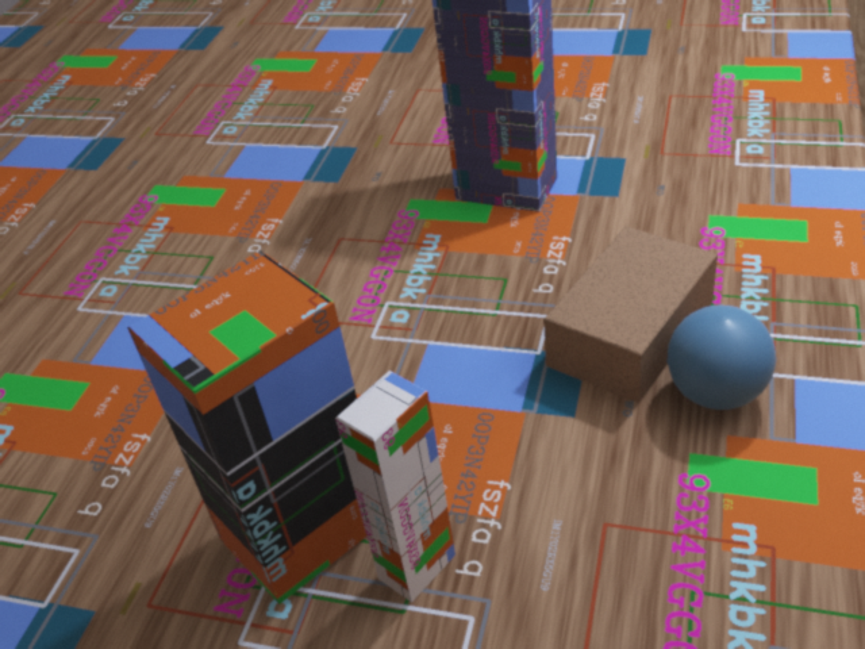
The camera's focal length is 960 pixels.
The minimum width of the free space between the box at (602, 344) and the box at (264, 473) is 13.8 cm.
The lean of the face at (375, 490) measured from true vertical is 0 deg.
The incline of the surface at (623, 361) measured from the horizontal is 90 deg.
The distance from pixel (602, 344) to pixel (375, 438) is 18.9 cm.
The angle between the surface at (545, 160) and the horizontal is 90 deg.
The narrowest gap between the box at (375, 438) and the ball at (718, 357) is 14.9 cm.
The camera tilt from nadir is 48 deg.
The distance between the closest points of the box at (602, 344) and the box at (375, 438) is 13.5 cm.
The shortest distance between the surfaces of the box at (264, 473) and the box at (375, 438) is 2.0 cm.
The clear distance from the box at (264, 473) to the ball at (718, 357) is 17.0 cm.
